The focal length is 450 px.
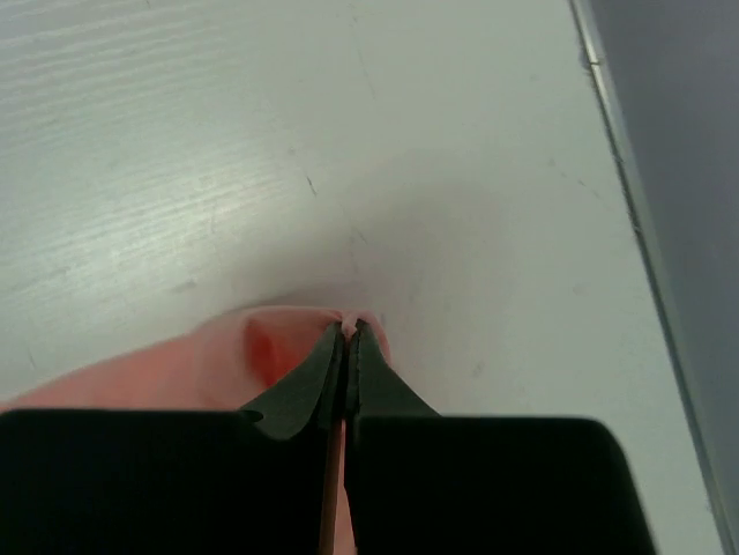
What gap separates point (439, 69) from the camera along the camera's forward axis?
231 mm

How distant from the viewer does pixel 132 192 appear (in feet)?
0.651

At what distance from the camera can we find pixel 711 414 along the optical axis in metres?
0.300

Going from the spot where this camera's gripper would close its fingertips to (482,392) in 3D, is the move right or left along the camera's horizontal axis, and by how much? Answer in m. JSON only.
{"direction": "right", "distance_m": 0.068}

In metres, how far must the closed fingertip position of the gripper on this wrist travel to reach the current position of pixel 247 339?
0.082

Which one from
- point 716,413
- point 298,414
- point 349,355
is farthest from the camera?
point 716,413

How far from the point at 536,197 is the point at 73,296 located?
0.235 metres

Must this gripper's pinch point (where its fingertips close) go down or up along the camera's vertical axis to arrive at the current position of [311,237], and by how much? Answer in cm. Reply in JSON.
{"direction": "up", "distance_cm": 3.9}

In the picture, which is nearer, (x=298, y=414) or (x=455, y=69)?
(x=298, y=414)

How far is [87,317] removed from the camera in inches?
7.76

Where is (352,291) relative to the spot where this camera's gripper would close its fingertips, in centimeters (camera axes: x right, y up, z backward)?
(-0.2, 1.3, -7.8)

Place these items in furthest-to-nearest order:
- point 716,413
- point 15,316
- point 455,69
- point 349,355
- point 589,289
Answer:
point 716,413, point 589,289, point 455,69, point 15,316, point 349,355

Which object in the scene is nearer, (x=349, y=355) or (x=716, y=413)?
(x=349, y=355)

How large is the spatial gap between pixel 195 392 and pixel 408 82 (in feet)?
0.598

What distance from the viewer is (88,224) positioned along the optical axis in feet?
0.639

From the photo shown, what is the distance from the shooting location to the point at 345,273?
0.740ft

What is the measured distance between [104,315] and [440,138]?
0.595 feet

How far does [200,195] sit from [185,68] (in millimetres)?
57

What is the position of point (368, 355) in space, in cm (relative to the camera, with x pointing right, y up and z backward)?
(0.0, -1.7, -11.2)

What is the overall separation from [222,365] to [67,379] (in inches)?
2.57

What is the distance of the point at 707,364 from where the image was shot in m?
0.298

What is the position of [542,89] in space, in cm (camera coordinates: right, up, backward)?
(9.5, 10.7, -24.7)

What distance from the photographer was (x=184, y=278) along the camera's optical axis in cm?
20.6

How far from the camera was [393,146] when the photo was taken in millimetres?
228

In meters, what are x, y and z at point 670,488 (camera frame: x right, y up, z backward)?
(0.195, -0.132, -0.290)

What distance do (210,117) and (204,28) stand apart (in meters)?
0.039

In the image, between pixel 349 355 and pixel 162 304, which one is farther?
pixel 162 304
